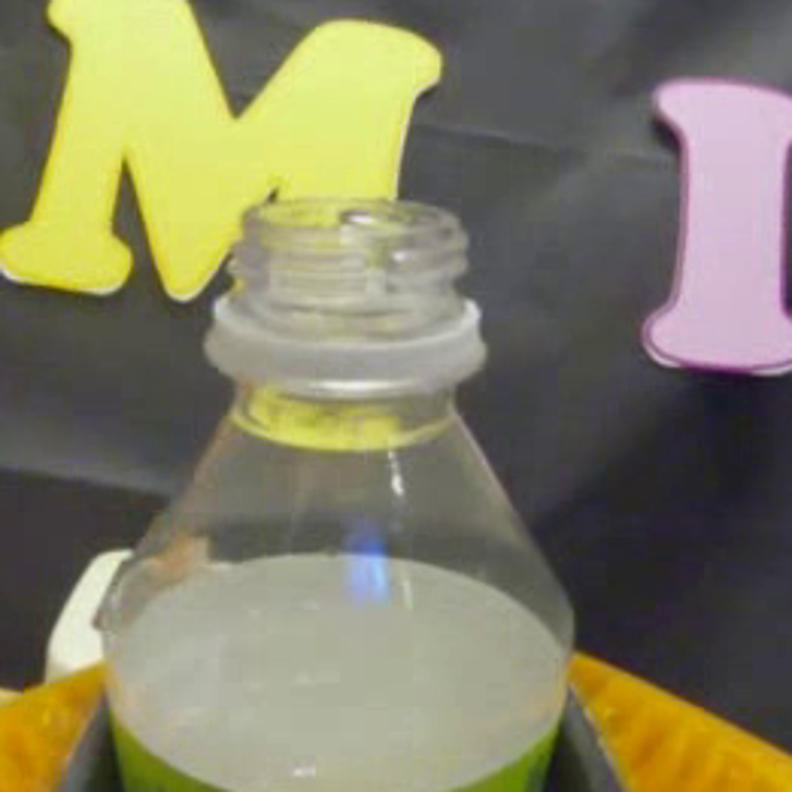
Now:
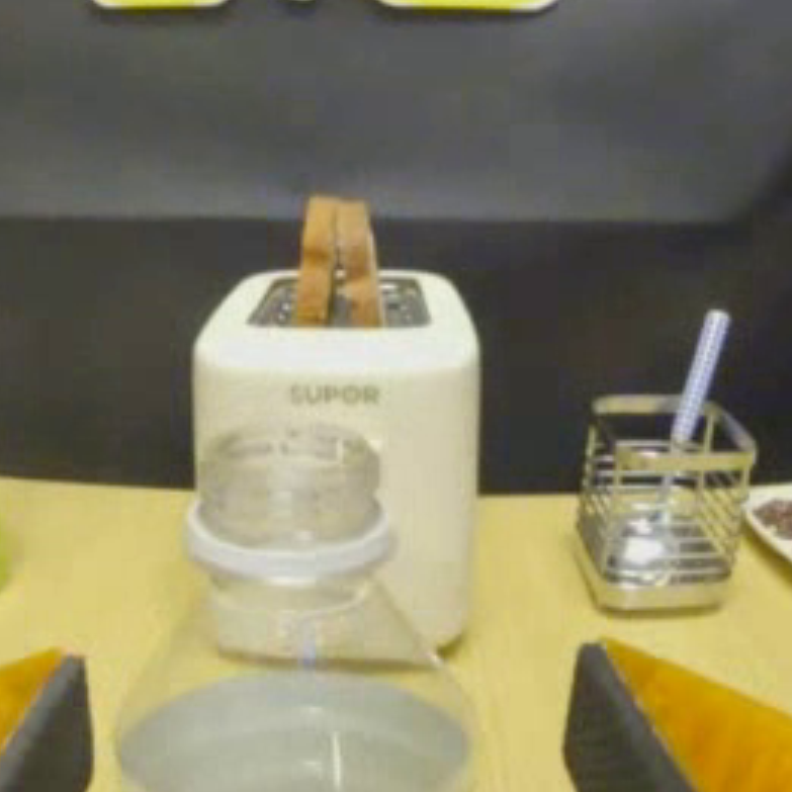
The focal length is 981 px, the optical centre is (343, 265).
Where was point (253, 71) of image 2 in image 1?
[130, 356]
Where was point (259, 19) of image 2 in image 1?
[141, 313]
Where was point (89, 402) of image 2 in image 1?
out of view
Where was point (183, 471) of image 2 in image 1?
[27, 672]
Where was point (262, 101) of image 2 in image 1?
[135, 383]
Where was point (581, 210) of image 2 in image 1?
hidden
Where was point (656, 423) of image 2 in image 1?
hidden
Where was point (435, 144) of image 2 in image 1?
hidden
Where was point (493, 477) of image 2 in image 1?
hidden
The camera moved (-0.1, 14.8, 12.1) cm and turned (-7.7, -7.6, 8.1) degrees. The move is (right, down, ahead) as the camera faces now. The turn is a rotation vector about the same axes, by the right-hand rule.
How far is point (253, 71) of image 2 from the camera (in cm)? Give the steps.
Same point in image 1: (130, 356)
Lens distortion: too large to triangulate
Depth ≈ 66.1 cm
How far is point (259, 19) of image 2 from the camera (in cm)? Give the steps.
Same point in image 1: (141, 313)
Lens distortion: too large to triangulate
Depth ≈ 65.9 cm
